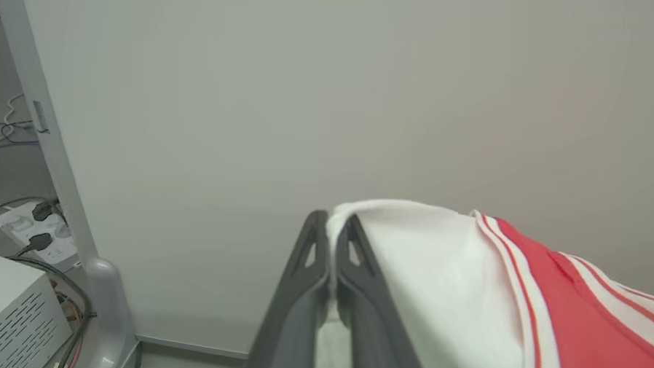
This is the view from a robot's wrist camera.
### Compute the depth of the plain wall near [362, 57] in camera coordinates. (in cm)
That's 29 cm.

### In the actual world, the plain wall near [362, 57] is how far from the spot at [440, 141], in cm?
About 10 cm, straight-line.

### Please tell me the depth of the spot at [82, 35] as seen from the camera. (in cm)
The camera is 29 cm from the spot at [82, 35].

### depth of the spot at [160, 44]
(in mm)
295 mm.

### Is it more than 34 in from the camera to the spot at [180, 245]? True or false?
False

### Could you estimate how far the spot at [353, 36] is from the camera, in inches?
Somewhere near 11 in.

